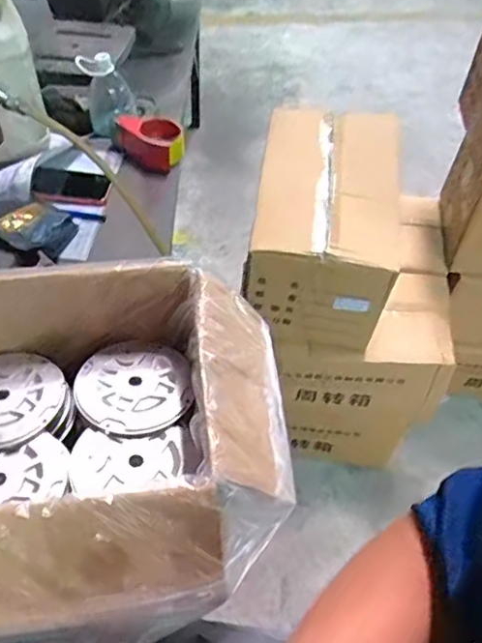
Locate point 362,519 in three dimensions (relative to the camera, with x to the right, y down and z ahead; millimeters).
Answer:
(294, 482, 1385)

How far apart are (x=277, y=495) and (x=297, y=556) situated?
84.9cm

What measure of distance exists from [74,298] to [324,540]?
0.954 metres

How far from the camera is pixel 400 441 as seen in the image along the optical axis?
4.870ft

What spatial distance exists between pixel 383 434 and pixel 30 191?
1.013m

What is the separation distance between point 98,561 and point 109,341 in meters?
0.290

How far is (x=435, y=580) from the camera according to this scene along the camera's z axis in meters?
0.334

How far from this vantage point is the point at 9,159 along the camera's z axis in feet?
3.347

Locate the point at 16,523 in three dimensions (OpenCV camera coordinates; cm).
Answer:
(-18.2, 16.4, 44.2)

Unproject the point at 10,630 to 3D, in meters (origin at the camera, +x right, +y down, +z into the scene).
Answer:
(-0.199, 0.267, 0.461)

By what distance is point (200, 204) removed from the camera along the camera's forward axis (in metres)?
2.044

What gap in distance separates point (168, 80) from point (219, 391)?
1.572 m

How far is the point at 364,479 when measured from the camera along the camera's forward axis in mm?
1451

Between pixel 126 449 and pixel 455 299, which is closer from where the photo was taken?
pixel 126 449

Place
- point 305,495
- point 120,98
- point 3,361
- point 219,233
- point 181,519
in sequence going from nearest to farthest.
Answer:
point 181,519, point 3,361, point 120,98, point 305,495, point 219,233

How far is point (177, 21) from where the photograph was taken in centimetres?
183.4

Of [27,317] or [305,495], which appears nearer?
[27,317]

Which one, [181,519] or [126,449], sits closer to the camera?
[181,519]

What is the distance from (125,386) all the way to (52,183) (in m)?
0.562

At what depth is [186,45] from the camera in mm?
1841

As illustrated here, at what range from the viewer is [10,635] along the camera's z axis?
0.462 metres

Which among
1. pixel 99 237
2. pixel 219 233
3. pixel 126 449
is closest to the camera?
pixel 126 449

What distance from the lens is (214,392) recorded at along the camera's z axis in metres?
0.524
